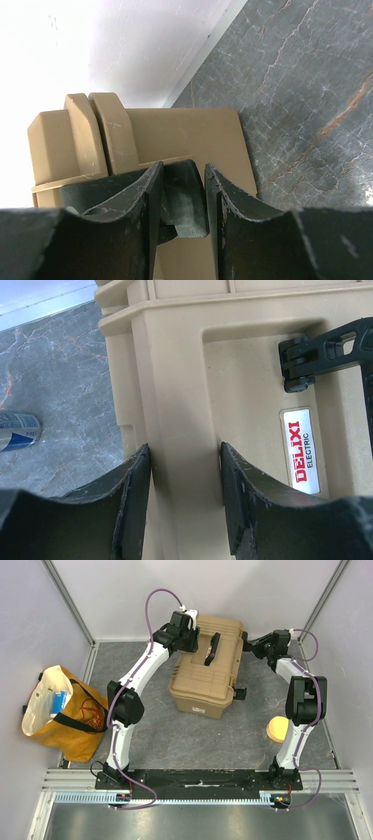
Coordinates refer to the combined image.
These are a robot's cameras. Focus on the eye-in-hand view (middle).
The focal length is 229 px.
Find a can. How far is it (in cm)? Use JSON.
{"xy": [17, 431], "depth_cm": 27.1}
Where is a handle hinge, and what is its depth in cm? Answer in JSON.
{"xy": [326, 344], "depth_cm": 13.4}
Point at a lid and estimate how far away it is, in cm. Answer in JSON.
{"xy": [174, 367], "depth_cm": 13.6}
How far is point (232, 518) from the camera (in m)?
0.109
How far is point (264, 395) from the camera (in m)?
0.163
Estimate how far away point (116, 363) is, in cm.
15.9
